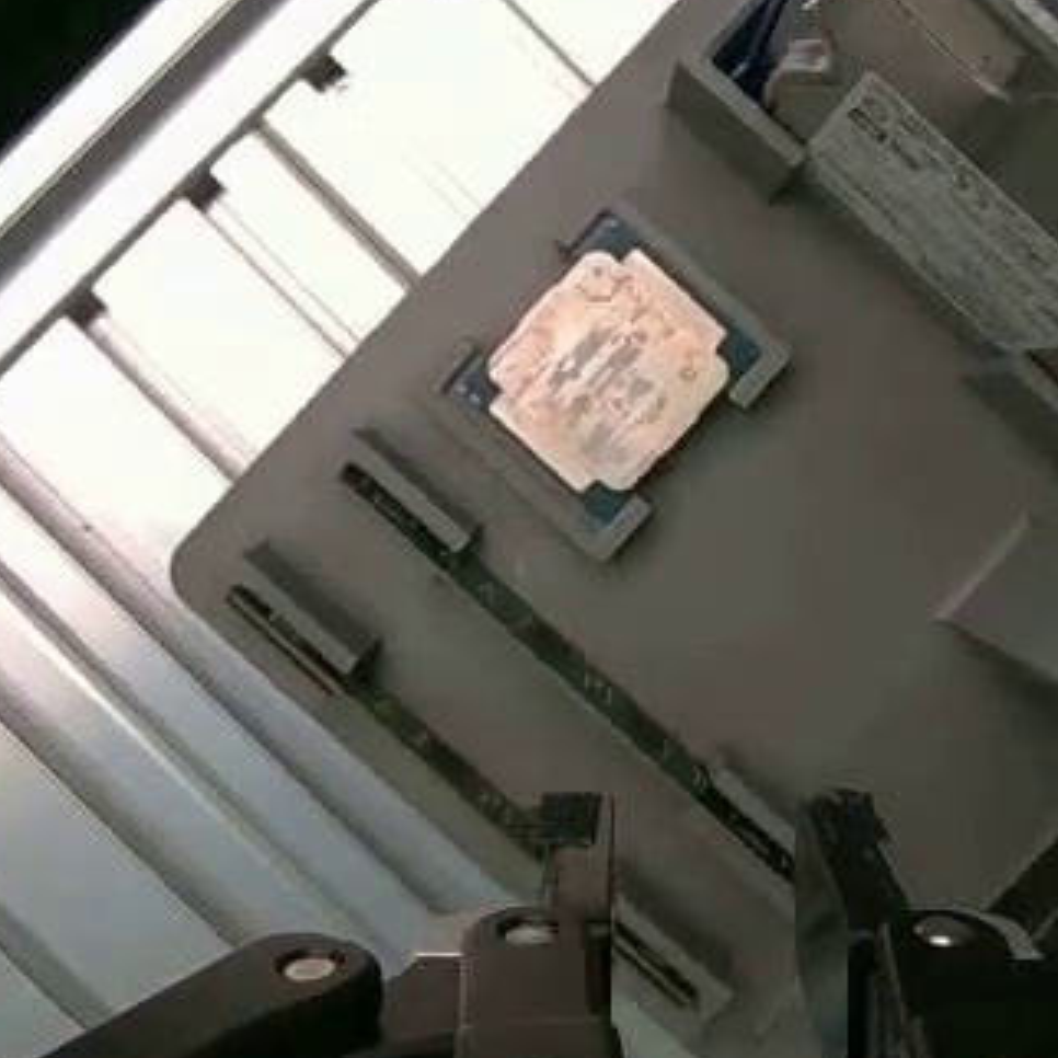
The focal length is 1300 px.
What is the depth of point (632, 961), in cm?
29.0
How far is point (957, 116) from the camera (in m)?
0.194
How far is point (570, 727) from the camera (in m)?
0.301
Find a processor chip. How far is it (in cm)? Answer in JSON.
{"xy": [612, 366], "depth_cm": 28.6}
